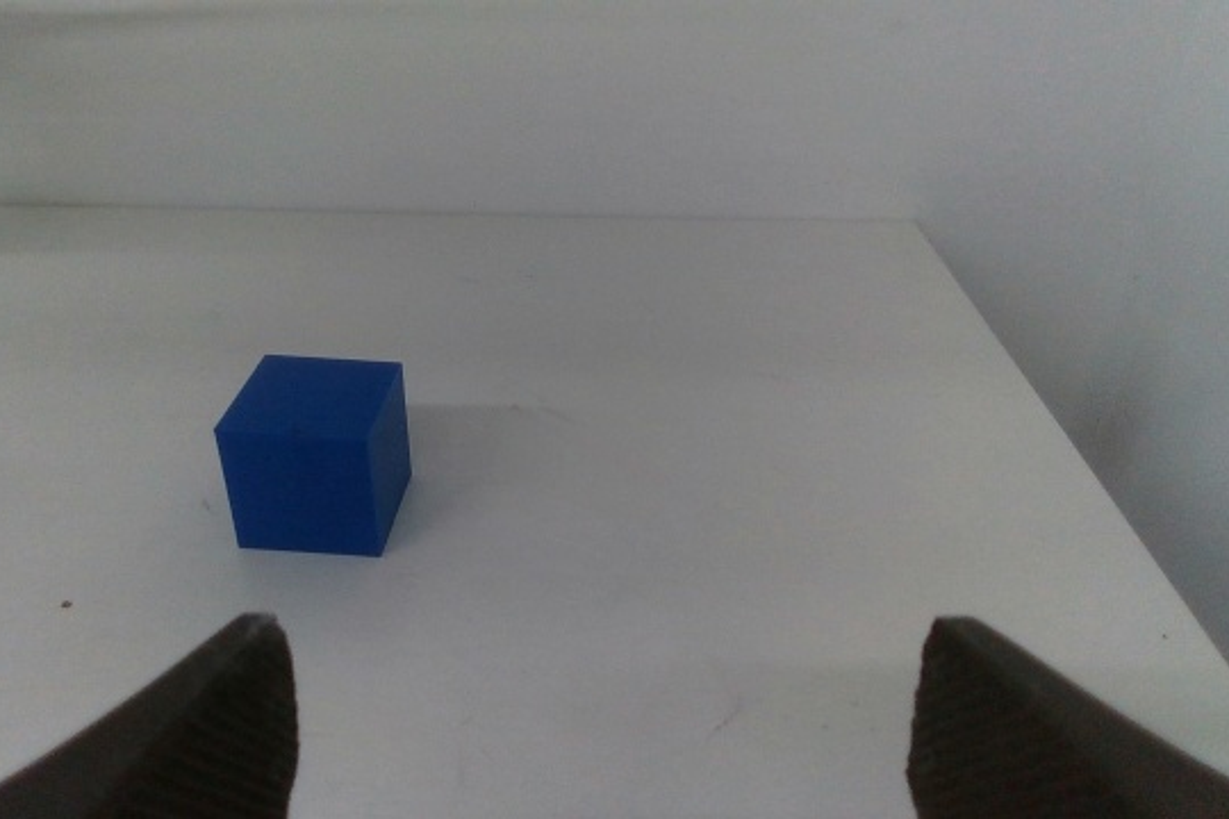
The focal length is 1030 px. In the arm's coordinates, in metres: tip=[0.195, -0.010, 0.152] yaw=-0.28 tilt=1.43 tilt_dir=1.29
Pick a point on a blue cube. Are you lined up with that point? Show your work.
Blue cube: at (315, 422)
Going straight down, the gripper lands: below the image
Gap right in the image ≈ -0.087 m
Gap up in the image ≈ 0.207 m
Image right, in the arm's axes = (cos(yaw), sin(yaw)) = (cos(-0.28), sin(-0.28)) = (0.961, -0.276)
Image up, in the arm's axes = (-sin(yaw), cos(yaw)) = (0.276, 0.961)
Move = gap right × image right + gap up × image up = -0.087 × (0.961, -0.276) + 0.207 × (0.276, 0.961) = (-0.026, 0.223) m
Goal = tip + move = (0.195, -0.010) + (-0.026, 0.223) = (0.169, 0.213) m
Length of the move = √((-0.026)² + 0.223²) = 0.225 m
Lined up (within 0.02 m)? 0.225 ≥ 0.02, so no
